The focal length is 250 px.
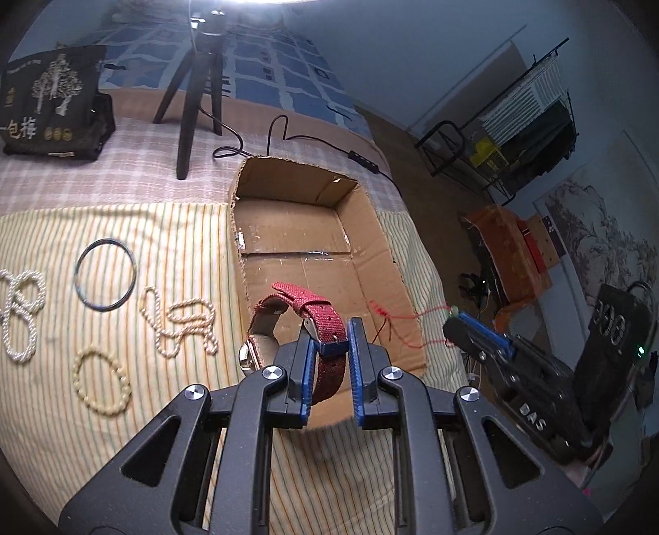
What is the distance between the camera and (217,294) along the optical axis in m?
0.227

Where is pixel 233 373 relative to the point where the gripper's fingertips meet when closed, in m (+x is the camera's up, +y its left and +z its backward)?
(-0.067, 0.086, -0.070)

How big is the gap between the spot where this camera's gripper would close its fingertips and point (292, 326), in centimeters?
12.8

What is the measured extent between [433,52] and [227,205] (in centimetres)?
187.4

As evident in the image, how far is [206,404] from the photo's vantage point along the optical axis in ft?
0.211

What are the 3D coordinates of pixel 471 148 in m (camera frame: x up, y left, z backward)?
(0.888, -1.132, -1.669)

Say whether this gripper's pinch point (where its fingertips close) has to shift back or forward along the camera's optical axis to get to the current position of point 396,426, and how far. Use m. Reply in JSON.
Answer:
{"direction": "back", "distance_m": 0.064}

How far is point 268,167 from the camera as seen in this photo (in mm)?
266

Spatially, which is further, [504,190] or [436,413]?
[504,190]

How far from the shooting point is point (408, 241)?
43.2cm

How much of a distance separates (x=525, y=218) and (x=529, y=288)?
1896mm

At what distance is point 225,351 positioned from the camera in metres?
0.206

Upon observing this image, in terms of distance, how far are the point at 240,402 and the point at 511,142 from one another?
248.6 cm

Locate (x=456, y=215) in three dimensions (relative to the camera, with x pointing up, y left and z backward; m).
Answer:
(0.308, -0.880, -1.603)

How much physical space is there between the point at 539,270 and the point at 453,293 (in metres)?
0.978

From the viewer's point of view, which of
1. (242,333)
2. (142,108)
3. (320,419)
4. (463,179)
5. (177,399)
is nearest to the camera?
(177,399)

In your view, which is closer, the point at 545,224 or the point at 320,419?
the point at 320,419

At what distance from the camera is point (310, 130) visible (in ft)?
1.495

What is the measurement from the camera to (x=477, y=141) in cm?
178.5

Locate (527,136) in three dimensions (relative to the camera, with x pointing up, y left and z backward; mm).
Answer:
(1037, -1659, -1465)

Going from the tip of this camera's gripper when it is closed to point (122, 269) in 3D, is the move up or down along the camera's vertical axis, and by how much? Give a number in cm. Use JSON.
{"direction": "up", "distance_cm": 2.6}

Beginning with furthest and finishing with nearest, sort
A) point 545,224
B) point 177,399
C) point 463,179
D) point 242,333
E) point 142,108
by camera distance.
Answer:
point 463,179 > point 545,224 > point 142,108 > point 242,333 > point 177,399

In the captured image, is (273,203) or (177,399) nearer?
(177,399)

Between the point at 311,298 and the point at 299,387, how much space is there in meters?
0.046

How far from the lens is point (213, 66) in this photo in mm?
211

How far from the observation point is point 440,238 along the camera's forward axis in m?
1.292

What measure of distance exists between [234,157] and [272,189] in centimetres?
9.2
